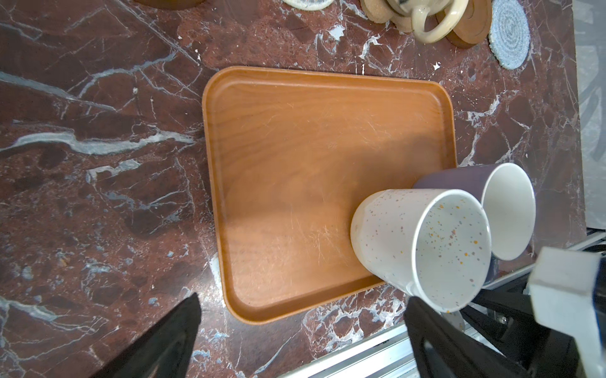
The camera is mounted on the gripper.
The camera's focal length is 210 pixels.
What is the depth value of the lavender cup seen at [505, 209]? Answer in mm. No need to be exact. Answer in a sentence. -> The lavender cup seen at [505, 209] has a depth from the camera of 235 millimetres.
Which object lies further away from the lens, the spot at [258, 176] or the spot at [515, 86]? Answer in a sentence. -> In this photo, of the spot at [258, 176] and the spot at [515, 86], the more distant one is the spot at [515, 86].
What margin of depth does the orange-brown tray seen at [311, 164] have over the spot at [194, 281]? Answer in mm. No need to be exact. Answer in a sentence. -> From the viewpoint, the orange-brown tray seen at [311, 164] is farther than the spot at [194, 281] by approximately 36 millimetres.
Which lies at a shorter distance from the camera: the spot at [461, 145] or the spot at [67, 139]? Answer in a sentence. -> Of the spot at [461, 145] and the spot at [67, 139], the one in front from the camera's view is the spot at [67, 139].
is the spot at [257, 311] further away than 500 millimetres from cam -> No.
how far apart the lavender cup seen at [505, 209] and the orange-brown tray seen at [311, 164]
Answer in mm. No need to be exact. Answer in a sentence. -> The distance of the lavender cup seen at [505, 209] from the orange-brown tray seen at [311, 164] is about 220 millimetres.
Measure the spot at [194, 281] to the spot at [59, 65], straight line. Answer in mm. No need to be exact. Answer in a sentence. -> The 3D distance between the spot at [194, 281] and the spot at [59, 65] comes to 188 millimetres.
